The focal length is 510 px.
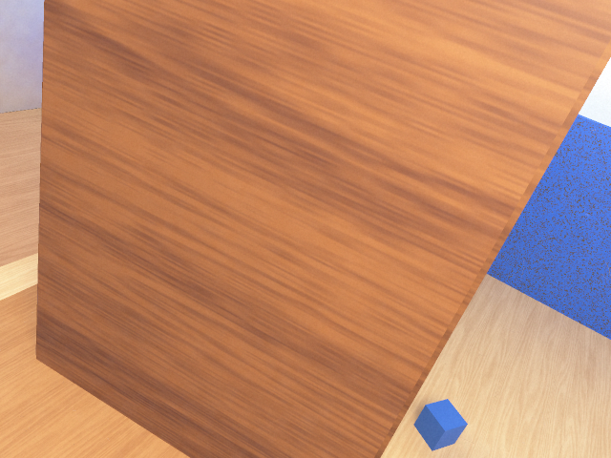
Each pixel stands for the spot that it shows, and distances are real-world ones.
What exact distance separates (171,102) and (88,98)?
0.073m

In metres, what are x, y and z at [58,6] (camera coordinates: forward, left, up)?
(0.346, 0.168, 0.151)

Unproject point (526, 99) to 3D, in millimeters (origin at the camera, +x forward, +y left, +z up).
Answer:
(253, -110, 64)

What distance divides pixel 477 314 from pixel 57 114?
0.679 metres

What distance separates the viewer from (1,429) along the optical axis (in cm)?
45.0

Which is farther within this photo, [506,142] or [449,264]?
[449,264]

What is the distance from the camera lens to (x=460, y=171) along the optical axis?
27.9 cm

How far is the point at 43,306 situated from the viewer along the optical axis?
0.482 metres

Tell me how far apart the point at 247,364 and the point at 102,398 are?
0.192 metres

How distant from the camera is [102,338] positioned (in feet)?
1.521

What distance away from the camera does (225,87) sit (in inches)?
12.52

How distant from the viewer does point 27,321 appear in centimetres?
55.8

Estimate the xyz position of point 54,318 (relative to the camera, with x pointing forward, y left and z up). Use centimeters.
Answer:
(48.2, 23.7, -8.4)

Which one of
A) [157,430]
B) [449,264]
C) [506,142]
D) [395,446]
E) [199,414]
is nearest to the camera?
[506,142]

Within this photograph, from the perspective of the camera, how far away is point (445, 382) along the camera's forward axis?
2.185 ft

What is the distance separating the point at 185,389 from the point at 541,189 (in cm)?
68.0

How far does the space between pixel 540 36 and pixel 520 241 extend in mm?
721

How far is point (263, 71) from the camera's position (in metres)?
0.304

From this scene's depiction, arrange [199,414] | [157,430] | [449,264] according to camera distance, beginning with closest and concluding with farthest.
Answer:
[449,264] < [199,414] < [157,430]

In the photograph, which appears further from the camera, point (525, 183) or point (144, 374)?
point (144, 374)

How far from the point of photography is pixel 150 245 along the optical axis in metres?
0.396

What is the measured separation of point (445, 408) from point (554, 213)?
447 mm

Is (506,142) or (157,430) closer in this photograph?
(506,142)
